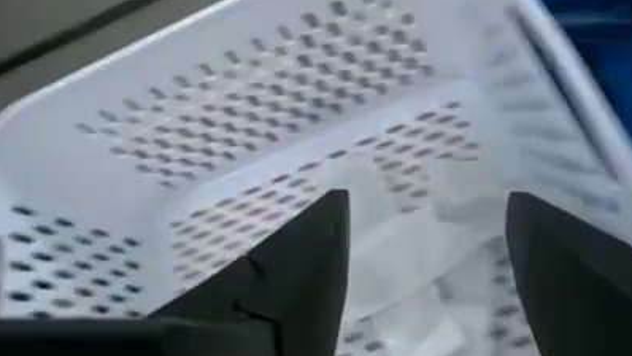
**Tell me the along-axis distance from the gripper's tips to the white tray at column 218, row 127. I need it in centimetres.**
About 11.1 centimeters along the axis.

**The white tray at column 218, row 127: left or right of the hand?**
The answer is left.

